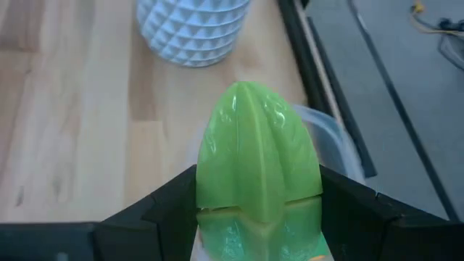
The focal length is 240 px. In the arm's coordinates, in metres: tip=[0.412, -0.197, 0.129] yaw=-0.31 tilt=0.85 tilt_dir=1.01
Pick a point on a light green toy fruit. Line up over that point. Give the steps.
Light green toy fruit: at (258, 170)
Going straight down, the gripper lands at: (255, 172)
Gap right in the picture ~ -0.008 m
Gap up in the picture ~ -0.007 m
Picture right, in the arm's axes = (cos(yaw), sin(yaw)) = (cos(-0.31), sin(-0.31)) = (0.952, -0.305)
Picture up, in the arm's axes = (-sin(yaw), cos(yaw)) = (0.305, 0.952)
Move = gap right * picture right + gap up * picture up = -0.008 * (0.952, -0.305) + (-0.007) * (0.305, 0.952) = (-0.010, -0.004) m
Target = tip + move = (0.412, -0.197) + (-0.010, -0.004) = (0.402, -0.201) m
Distance to move = sqrt((-0.010)**2 + (-0.004)**2) = 0.011 m
Lined up to begin with (within 0.02 m)? 0.011 < 0.02, so yes
